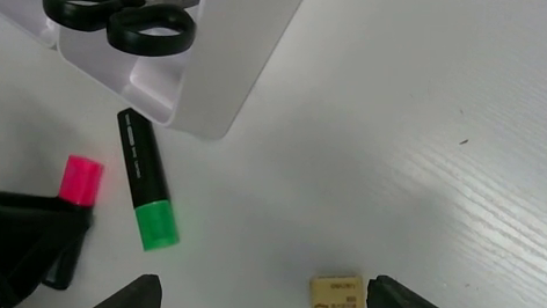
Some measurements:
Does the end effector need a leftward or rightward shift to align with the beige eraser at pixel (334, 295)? Right
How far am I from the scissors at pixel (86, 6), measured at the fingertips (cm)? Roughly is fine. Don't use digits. Fourteen centimetres
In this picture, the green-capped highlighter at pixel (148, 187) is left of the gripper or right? Left
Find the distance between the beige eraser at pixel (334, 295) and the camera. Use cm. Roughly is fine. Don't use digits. Twenty-eight centimetres
